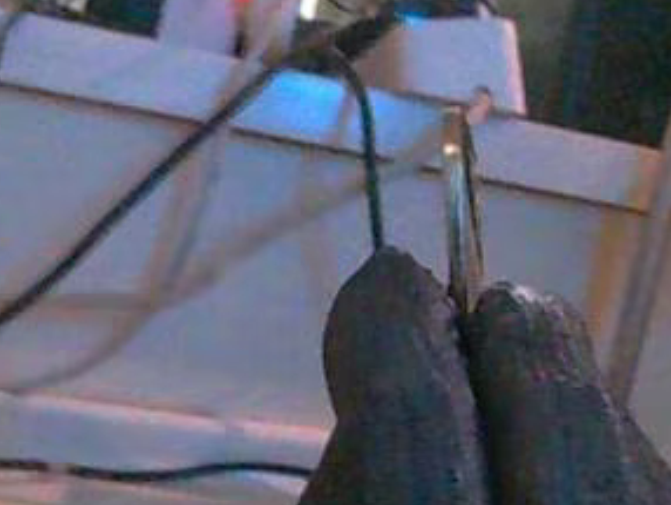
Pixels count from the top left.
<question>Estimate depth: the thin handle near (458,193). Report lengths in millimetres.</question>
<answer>108 mm from the camera.</answer>
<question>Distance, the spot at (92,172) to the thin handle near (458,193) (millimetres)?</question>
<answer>roughly 403 mm</answer>
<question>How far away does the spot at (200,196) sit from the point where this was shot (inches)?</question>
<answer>Looks like 19.7 in.</answer>
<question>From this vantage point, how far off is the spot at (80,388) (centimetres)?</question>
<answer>The depth is 51.9 cm.</answer>
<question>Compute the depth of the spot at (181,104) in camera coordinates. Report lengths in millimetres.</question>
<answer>The camera is 486 mm from the spot at (181,104).</answer>
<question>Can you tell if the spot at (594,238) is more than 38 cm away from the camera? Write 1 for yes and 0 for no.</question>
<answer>1</answer>
